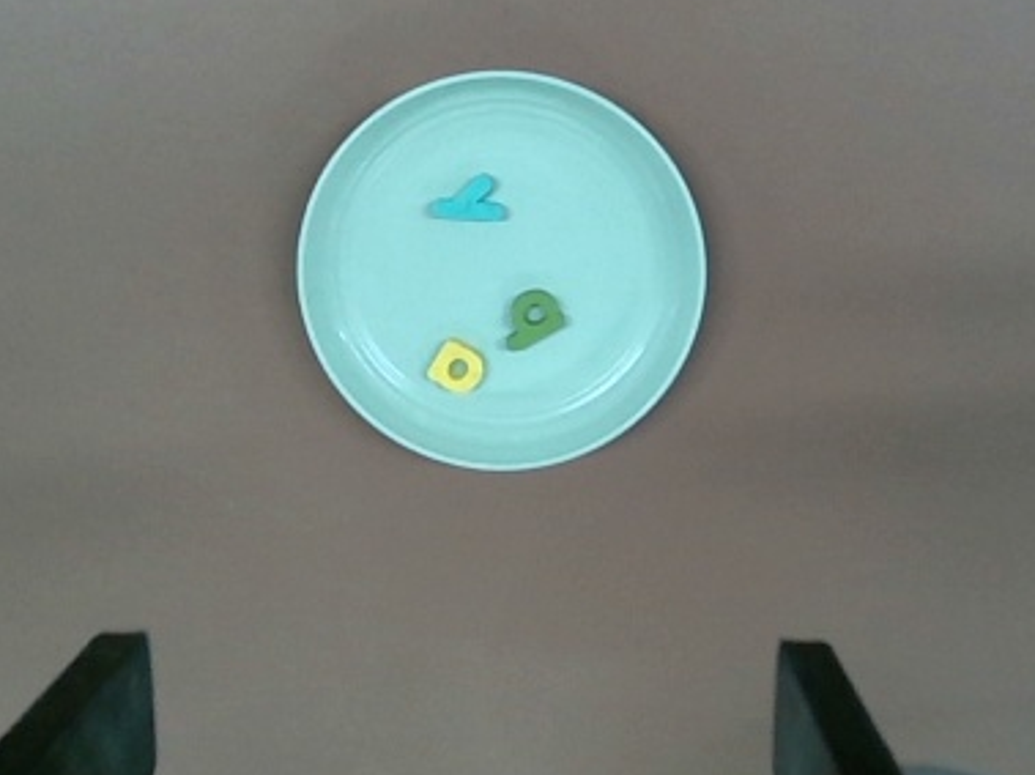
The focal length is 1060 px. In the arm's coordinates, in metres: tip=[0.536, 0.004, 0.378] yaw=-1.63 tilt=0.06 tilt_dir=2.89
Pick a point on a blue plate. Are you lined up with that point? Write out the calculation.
Blue plate: at (502, 253)
Spot straight below the gripper: (523, 263)
Offset right in the picture ≈ -0.010 m
Offset up in the picture ≈ 0.005 m
Picture right, in the arm's axes = (cos(yaw), sin(yaw)) = (cos(-1.63), sin(-1.63)) = (-0.059, -0.998)
Picture up, in the arm's axes = (-sin(yaw), cos(yaw)) = (0.998, -0.059)
Move = offset right · picture right + offset up · picture up = -0.010 · (-0.059, -0.998) + 0.005 · (0.998, -0.059) = (0.006, 0.010) m
New position = tip + move = (0.536, 0.004) + (0.006, 0.010) = (0.542, 0.014) m
Distance to move = √(0.006² + 0.010²) = 0.012 m
Lined up (within 0.02 m)? 0.012 < 0.02, so yes
